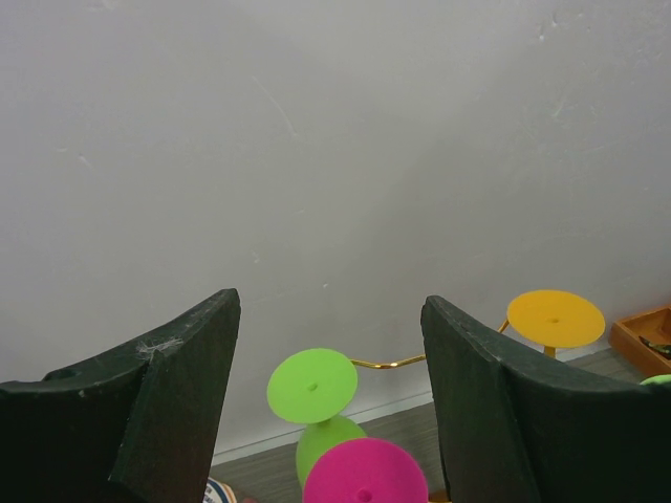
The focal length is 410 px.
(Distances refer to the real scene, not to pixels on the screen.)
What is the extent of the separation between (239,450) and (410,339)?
290 millimetres

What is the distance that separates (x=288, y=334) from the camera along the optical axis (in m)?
0.52

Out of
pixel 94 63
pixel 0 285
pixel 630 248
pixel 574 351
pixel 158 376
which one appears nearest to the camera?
pixel 158 376

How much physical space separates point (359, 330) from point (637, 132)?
40.5cm

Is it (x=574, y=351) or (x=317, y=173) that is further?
(x=574, y=351)

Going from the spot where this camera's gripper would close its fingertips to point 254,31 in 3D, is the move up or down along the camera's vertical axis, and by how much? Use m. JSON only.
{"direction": "up", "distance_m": 0.204}

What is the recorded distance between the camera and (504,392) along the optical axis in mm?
78

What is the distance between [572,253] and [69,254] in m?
0.60

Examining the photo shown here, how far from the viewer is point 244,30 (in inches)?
13.46

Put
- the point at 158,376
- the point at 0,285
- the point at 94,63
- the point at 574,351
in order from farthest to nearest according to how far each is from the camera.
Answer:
the point at 574,351 > the point at 0,285 > the point at 94,63 > the point at 158,376

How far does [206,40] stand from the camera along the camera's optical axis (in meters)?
0.34

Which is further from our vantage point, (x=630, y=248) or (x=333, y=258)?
(x=630, y=248)

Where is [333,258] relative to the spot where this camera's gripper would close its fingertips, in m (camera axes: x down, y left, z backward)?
(-0.011, 0.000, -0.323)

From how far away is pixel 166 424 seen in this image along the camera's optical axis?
0.280 feet

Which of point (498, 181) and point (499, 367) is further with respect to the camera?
point (498, 181)

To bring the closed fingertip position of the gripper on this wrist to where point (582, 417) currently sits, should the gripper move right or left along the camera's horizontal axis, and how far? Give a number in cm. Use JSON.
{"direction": "right", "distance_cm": 3.5}

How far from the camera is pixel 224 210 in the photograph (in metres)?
0.42

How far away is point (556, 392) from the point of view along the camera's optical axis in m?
0.06

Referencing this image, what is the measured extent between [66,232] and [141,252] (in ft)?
0.23

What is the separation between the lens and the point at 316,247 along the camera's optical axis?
1.512 feet

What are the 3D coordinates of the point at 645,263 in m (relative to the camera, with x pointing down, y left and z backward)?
(0.014, -0.444, -0.583)

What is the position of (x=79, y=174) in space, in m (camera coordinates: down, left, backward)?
(-0.072, 0.233, -0.370)

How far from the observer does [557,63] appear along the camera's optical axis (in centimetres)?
40.9

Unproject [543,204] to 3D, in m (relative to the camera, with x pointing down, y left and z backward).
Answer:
(-0.059, -0.252, -0.494)

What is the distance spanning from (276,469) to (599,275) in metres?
0.52

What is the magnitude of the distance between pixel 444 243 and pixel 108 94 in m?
0.38

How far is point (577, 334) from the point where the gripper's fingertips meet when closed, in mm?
265
